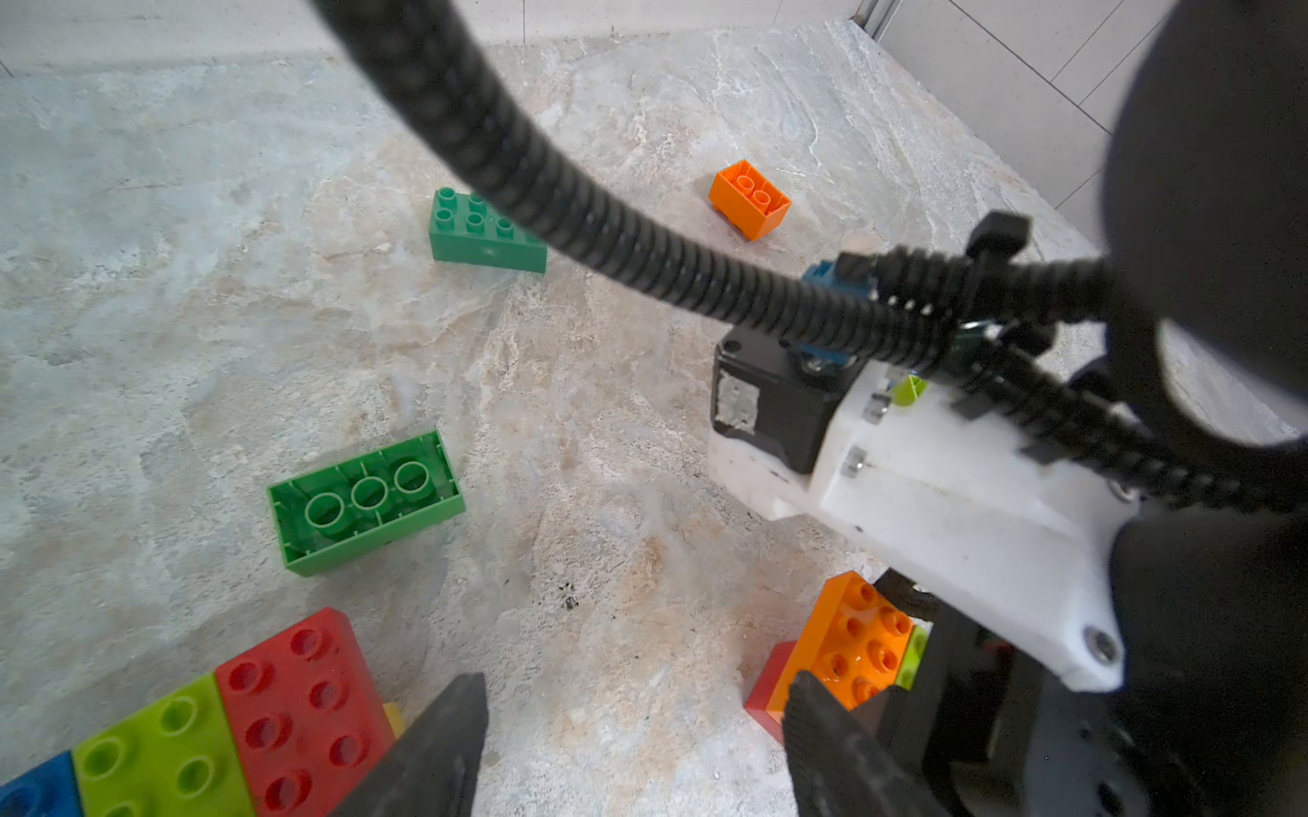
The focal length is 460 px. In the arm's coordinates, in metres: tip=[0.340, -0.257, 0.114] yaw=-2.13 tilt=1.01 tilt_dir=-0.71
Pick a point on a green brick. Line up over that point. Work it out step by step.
Green brick: pixel (366, 502)
Going straight down, the gripper lands at: (579, 696)
Gap right in the image ≈ -0.091 m
Gap up in the image ≈ 0.064 m
Image right, in the arm's axes = (cos(yaw), sin(yaw)) = (cos(-2.13), sin(-2.13)) = (-0.531, -0.848)
Image up, in the arm's axes = (-sin(yaw), cos(yaw)) = (0.848, -0.531)
Move = gap right × image right + gap up × image up = -0.091 × (-0.531, -0.848) + 0.064 × (0.848, -0.531) = (0.103, 0.043) m
Target = tip + move = (0.340, -0.257) + (0.103, 0.043) = (0.443, -0.214) m
Distance to move = √(0.103² + 0.043²) = 0.112 m
Lined up before moving (within 0.02 m)? 0.112 ≥ 0.02, so no
